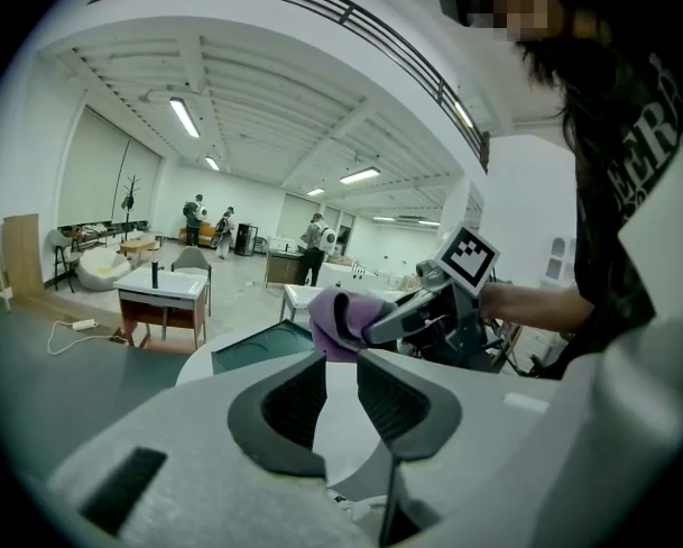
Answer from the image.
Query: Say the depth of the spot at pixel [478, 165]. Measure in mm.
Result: 1977 mm or so.
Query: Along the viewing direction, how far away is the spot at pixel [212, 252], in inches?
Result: 179 in.
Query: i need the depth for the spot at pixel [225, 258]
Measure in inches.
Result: Looks like 168 in.
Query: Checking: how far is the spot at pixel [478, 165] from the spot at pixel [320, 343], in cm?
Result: About 337 cm, straight-line.
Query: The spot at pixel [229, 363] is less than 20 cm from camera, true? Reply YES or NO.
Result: NO.
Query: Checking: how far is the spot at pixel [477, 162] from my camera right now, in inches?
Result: About 76 in.
